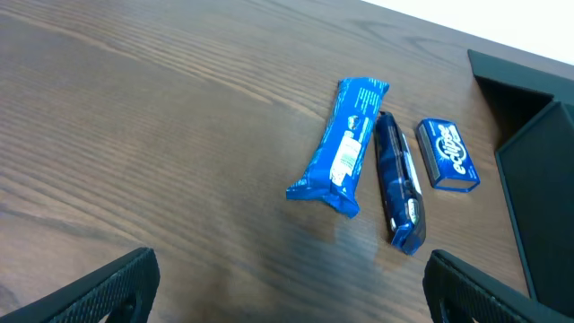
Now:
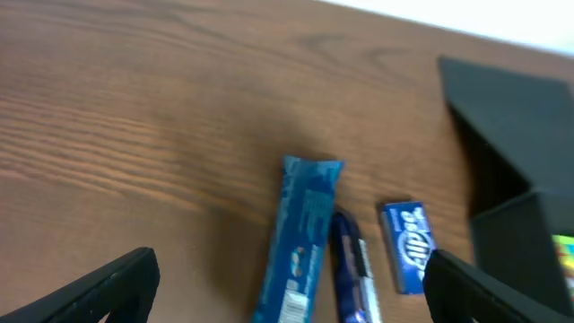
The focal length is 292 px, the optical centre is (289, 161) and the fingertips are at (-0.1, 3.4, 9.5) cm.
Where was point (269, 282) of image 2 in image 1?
[329, 133]
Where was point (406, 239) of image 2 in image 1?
[442, 141]
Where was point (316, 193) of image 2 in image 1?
[368, 91]
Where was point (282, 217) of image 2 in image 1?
[341, 101]
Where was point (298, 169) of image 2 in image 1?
[353, 79]
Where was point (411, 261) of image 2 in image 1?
[446, 156]
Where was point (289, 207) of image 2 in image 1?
[346, 96]
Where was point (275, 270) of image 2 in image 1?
[335, 126]
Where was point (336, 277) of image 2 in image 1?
[379, 160]
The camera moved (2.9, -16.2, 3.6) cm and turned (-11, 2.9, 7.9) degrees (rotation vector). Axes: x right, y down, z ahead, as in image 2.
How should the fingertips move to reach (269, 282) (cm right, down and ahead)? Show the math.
In image 1: (329, 133)
Lens distortion: small
With the camera's turn undone = (329, 133) rotated by (11, -2.9, -7.9) degrees = (307, 71)
Shift in y = 71 − 282 = -211 px
Pixels from centre = 71 − 161 = -90 px
Depth = (focal length × move down − pixels from centre × move ahead) ÷ shift = (292 × (-16.2) − (-90) × 3.6) ÷ (-211) = (-4730.4 − (-324)) ÷ (-211) = -4406.4 ÷ (-211) = 20.9 cm
Right of the camera = (x − centre x) × depth ÷ focal length = (269 − 289) × 20.9 ÷ 292 = -1.4 cm
Down from the camera = (y − centre y) × depth ÷ focal length = (282 − 161) × 20.9 ÷ 292 = 8.7 cm
From the fingertips = (right, down, depth) − fingertips = (-1.4, 8.7, 20.9) − (-0.1, 3.4, 9.5) = (-1.3, 5.3, 11.4) cm
Would closing now pinch that exact spot? no
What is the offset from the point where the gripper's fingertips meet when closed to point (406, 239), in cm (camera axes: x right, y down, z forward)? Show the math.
In image 1: (442, 141)
Lens distortion: small
With the camera's turn undone = (442, 141) rotated by (11, -2.9, -7.9) degrees = (421, 64)
Shift in y = 64 − 239 = -175 px
Pixels from centre = 64 − 161 = -97 px
Depth = (focal length × move down − pixels from centre × move ahead) ÷ shift = (292 × (-16.2) − (-97) × 3.6) ÷ (-175) = (-4730.4 − (-349.2)) ÷ (-175) = -4381.2 ÷ (-175) = 25.0 cm
Right of the camera = (x − centre x) × depth ÷ focal length = (406 − 289) × 25.0 ÷ 292 = 10.0 cm
Down from the camera = (y − centre y) × depth ÷ focal length = (239 − 161) × 25.0 ÷ 292 = 6.7 cm
From the fingertips = (right, down, depth) − fingertips = (10.0, 6.7, 25.0) − (-0.1, 3.4, 9.5) = (10.1, 3.3, 15.5) cm
Would closing now pinch that exact spot? no
